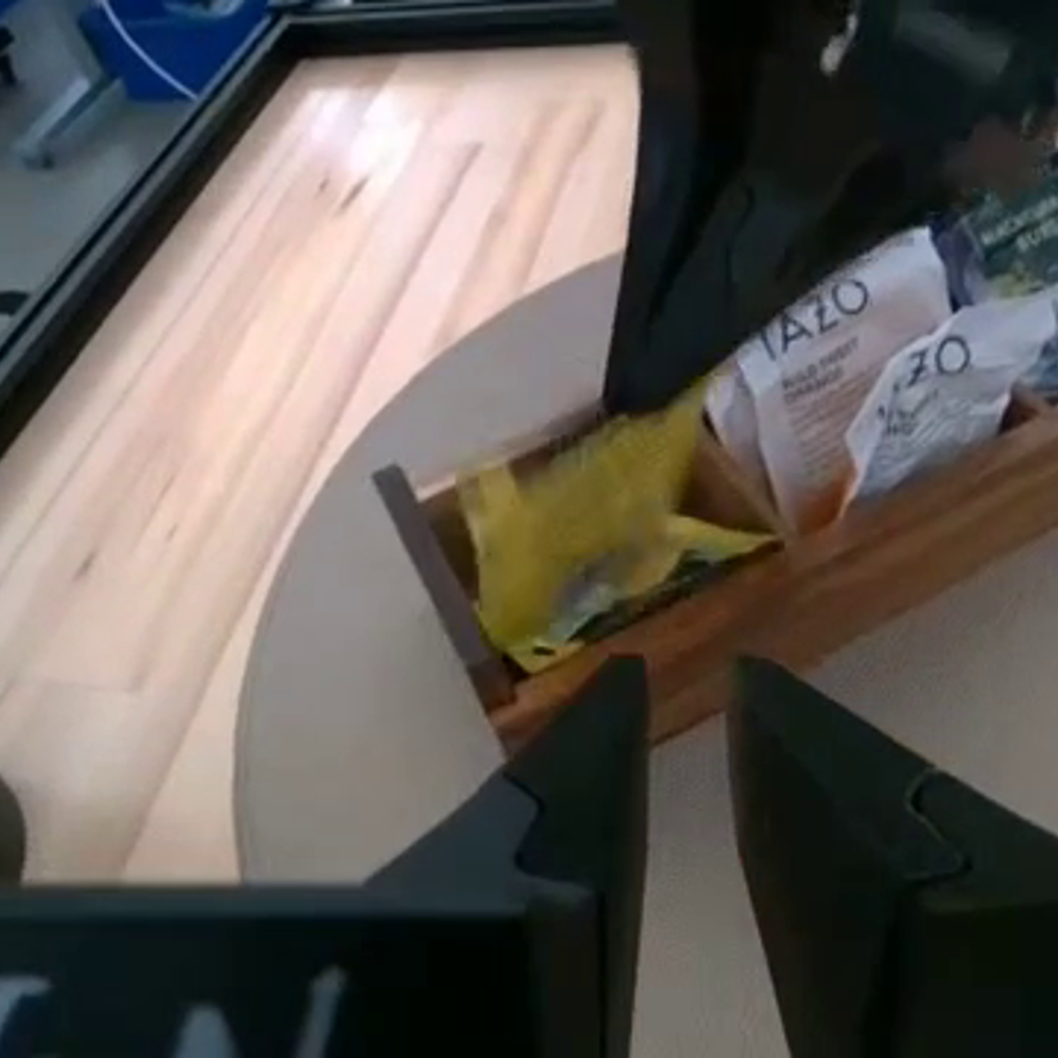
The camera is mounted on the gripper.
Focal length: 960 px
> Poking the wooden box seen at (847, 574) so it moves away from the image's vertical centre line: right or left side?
Left
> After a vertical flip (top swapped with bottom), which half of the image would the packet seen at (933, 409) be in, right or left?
Right
